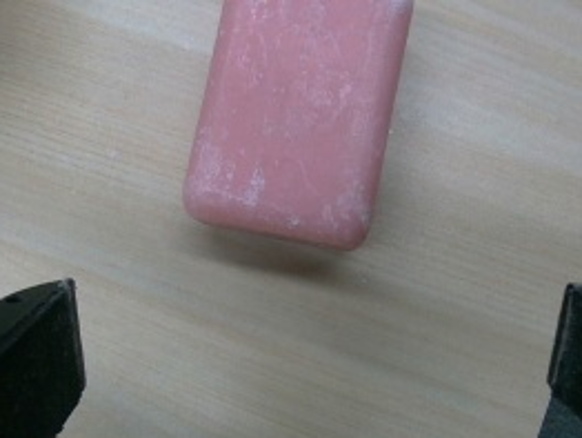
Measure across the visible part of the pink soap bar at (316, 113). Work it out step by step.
Real span: about 4.9 cm
Edge pixels: (207, 92), (386, 127)
Span in the image = sqrt((386 - 207)^2 + (127 - 92)^2) = 182 px
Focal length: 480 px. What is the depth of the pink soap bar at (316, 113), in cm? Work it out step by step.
Depth = focal length * real span / span in the image = 480 * 4.9 / 182 = 12.9 cm
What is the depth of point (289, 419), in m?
0.156
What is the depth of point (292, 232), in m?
0.131
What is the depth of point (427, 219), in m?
0.156
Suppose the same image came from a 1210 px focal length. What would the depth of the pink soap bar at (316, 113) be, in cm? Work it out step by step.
Depth = focal length * real span / span in the image = 1210 * 4.9 / 182 = 32.6 cm
